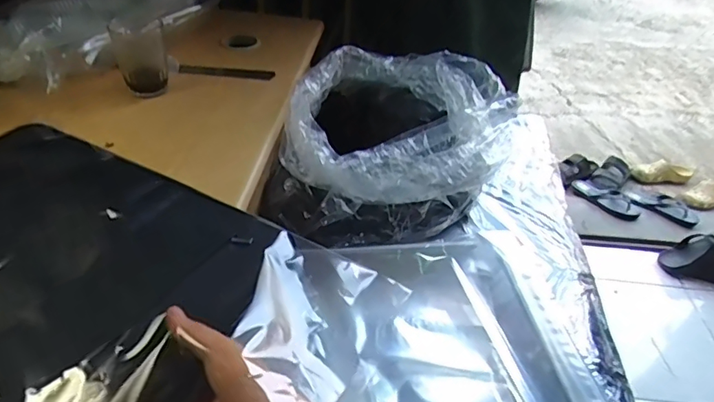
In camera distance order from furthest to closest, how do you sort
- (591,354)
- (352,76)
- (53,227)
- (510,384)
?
(352,76)
(591,354)
(510,384)
(53,227)

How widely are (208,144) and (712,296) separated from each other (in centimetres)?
159.8

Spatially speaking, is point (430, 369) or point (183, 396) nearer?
point (183, 396)

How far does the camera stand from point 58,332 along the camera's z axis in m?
0.362

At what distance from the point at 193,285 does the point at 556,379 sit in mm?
417

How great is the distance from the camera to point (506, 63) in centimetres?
116.9

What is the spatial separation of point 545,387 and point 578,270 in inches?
9.60

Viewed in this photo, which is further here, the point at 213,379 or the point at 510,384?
the point at 510,384

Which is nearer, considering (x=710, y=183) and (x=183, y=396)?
(x=183, y=396)

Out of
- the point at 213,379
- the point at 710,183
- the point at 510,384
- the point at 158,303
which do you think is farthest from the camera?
the point at 710,183

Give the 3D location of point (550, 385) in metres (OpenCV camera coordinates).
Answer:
(0.217, 0.207, 0.558)

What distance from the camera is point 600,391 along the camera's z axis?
558mm

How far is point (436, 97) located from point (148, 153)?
20.57 inches

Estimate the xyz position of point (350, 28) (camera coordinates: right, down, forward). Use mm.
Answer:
(-16, -430, 1244)

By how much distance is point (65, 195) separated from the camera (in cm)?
49.1

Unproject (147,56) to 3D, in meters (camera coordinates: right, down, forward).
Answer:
(-0.286, -0.198, 0.680)

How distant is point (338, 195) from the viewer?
0.679m

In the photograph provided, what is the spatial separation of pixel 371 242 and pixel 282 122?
0.677 feet

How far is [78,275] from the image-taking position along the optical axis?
412mm

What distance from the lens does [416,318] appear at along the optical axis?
2.049ft

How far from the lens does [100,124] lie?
0.649 metres

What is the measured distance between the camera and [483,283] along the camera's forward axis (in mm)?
674

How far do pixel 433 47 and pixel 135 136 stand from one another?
721mm
